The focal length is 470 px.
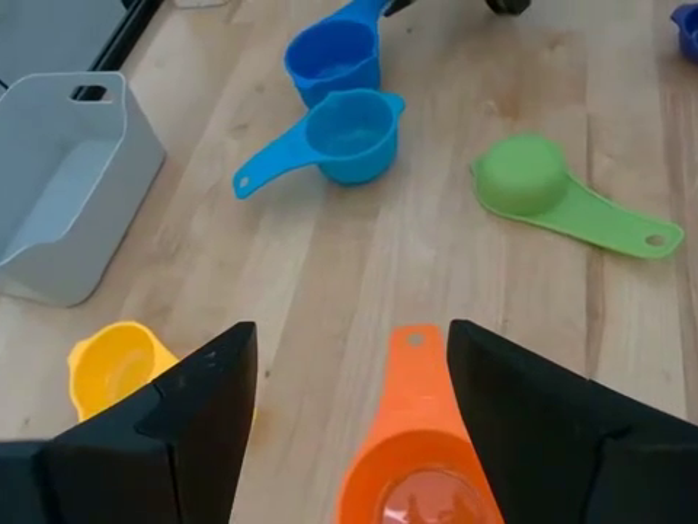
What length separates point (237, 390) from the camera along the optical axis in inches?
3.30

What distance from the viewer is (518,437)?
81 mm

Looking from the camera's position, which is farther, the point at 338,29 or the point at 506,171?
the point at 338,29

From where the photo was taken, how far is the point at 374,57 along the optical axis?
37.6 centimetres

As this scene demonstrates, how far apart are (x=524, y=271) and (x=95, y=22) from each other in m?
2.742

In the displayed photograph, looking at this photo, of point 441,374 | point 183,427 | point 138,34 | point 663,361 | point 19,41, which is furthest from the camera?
point 19,41

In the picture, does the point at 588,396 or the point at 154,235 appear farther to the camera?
the point at 154,235

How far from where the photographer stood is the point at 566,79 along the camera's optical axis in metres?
0.384

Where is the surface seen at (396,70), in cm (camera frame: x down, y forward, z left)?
(-17.2, 43.0, -4.2)

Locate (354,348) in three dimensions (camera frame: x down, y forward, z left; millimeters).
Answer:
(56, 305, -3)

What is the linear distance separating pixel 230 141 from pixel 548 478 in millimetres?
408

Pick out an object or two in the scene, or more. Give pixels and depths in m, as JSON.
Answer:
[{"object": "orange cup", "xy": [418, 473], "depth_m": 0.253}]

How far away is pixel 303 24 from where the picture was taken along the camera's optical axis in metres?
0.496

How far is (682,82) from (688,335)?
0.657 feet

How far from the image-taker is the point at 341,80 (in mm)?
372

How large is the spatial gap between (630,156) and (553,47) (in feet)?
0.417

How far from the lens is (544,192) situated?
1.031 feet

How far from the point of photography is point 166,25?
0.553 m
